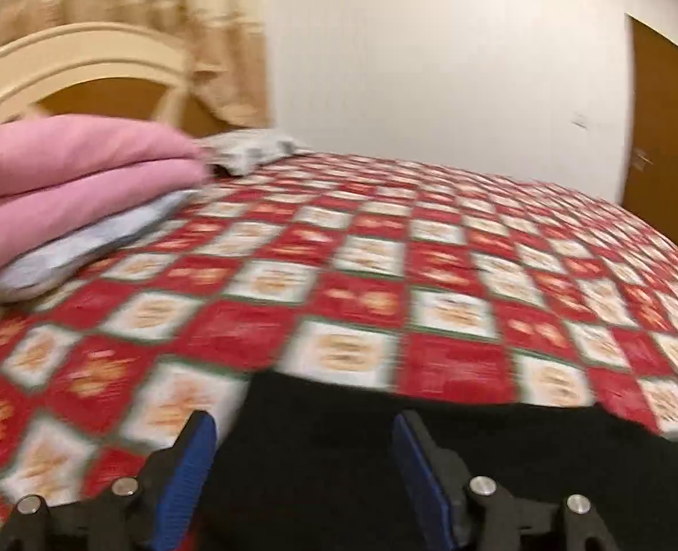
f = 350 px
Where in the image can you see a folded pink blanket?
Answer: 65,186
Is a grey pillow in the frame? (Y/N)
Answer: Y
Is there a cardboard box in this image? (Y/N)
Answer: N
